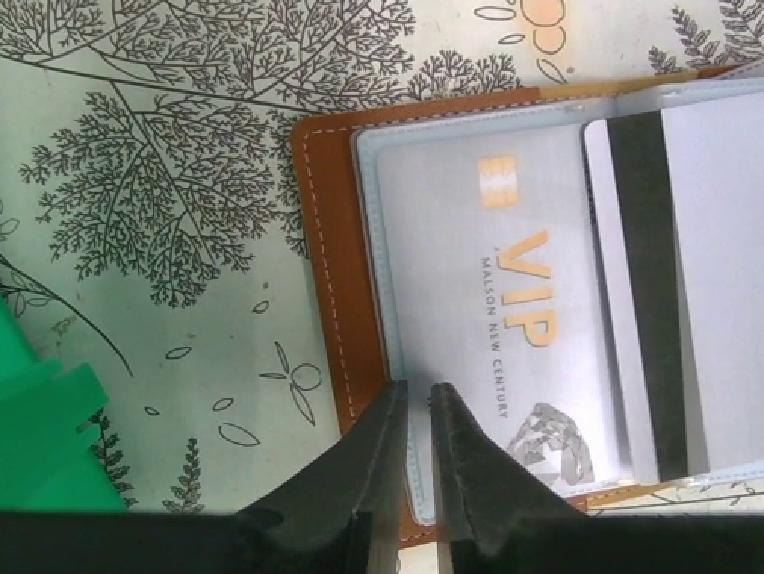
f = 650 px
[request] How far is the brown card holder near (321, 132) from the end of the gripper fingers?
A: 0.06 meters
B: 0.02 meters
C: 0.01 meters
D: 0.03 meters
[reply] A
